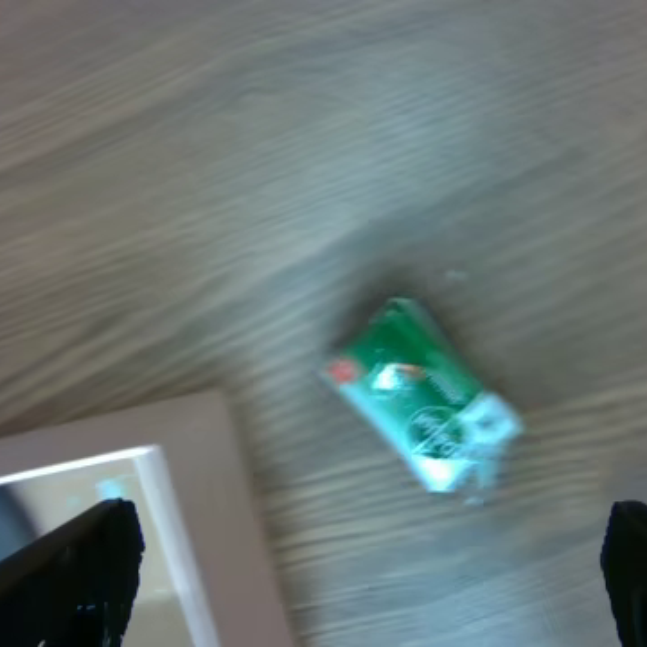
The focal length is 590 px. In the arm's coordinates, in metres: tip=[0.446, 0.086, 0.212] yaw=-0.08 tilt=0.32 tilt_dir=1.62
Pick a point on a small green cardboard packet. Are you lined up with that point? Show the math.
Small green cardboard packet: pixel (398, 374)
Where the gripper would land: (381, 350)
Error right in the image ~ 0.008 m
Error up in the image ~ -0.011 m
Image right, in the arm's axes = (cos(yaw), sin(yaw)) = (cos(-0.08), sin(-0.08)) = (0.997, -0.080)
Image up, in the arm's axes = (-sin(yaw), cos(yaw)) = (0.080, 0.997)
Move = error right * image right + error up * image up = 0.008 * (0.997, -0.080) + (-0.011) * (0.080, 0.997) = (0.007, -0.012) m
Goal = tip + move = (0.446, 0.086) + (0.007, -0.012) = (0.453, 0.074) m
Length of the move = sqrt(0.007**2 + (-0.012)**2) = 0.014 m
Lined up (within 0.02 m)? 0.014 < 0.02, so yes
